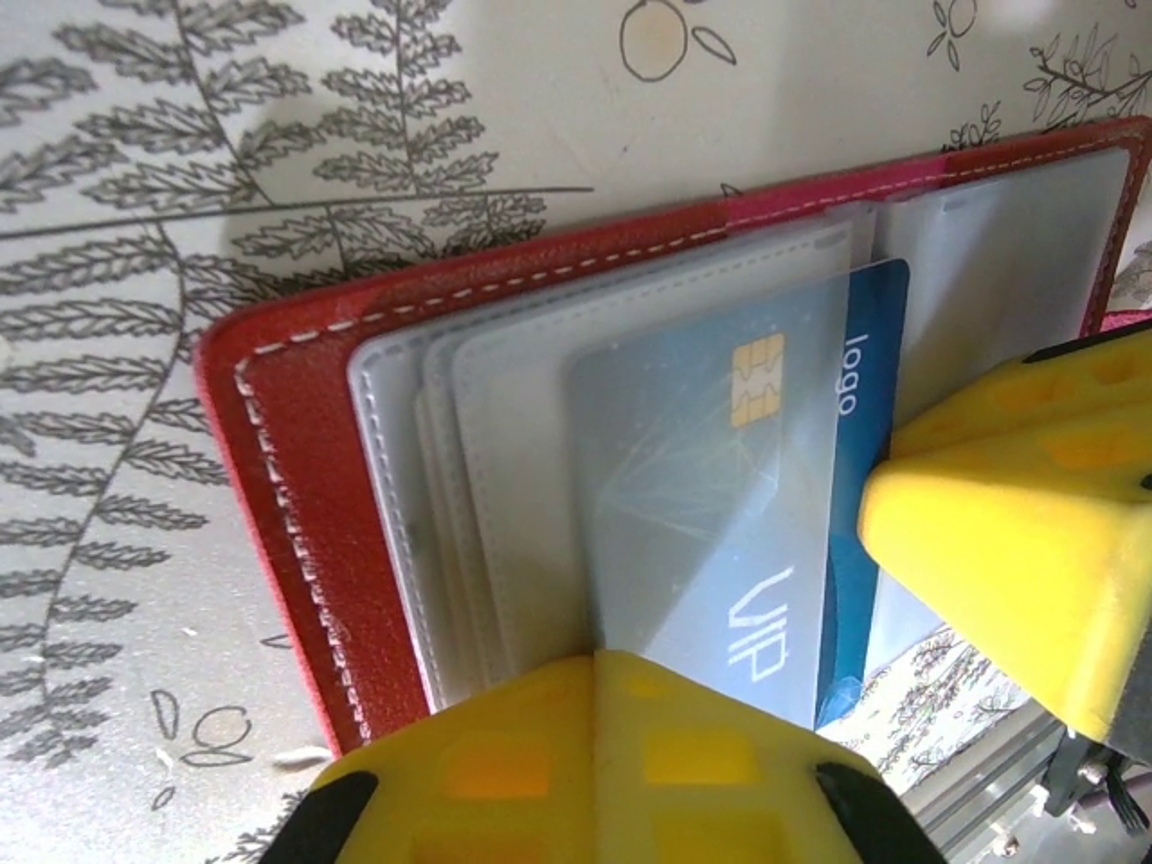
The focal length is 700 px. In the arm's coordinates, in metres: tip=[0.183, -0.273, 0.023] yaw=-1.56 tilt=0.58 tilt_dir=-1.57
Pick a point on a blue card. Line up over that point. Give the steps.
Blue card: pixel (873, 414)
Where the gripper would land: (555, 644)
Error right in the picture ≈ 0.050 m
Error up in the picture ≈ 0.027 m
Picture right, in the arm's axes = (cos(yaw), sin(yaw)) = (cos(-1.56), sin(-1.56)) = (0.011, -1.000)
Picture up, in the arm's axes = (-sin(yaw), cos(yaw)) = (1.000, 0.011)
Move = error right * picture right + error up * picture up = 0.050 * (0.011, -1.000) + 0.027 * (1.000, 0.011) = (0.028, -0.050) m
Target = tip + move = (0.183, -0.273) + (0.028, -0.050) = (0.211, -0.323) m
Distance to move = sqrt(0.028^2 + (-0.050)^2) = 0.057 m
Lined up before moving (within 0.02 m)? 0.057 >= 0.02, so no
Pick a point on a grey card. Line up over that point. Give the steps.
Grey card: pixel (720, 522)
Where the gripper would land: (555, 644)
Error right in the picture ≈ 0.020 m
Error up in the picture ≈ 0.019 m
Picture right, in the arm's axes = (cos(yaw), sin(yaw)) = (cos(-1.56), sin(-1.56)) = (0.011, -1.000)
Picture up, in the arm's axes = (-sin(yaw), cos(yaw)) = (1.000, 0.011)
Move = error right * picture right + error up * picture up = 0.020 * (0.011, -1.000) + 0.019 * (1.000, 0.011) = (0.019, -0.020) m
Target = tip + move = (0.183, -0.273) + (0.019, -0.020) = (0.202, -0.293) m
Distance to move = sqrt(0.019^2 + (-0.020)^2) = 0.028 m
Lined up before moving (within 0.02 m)? 0.028 >= 0.02, so no
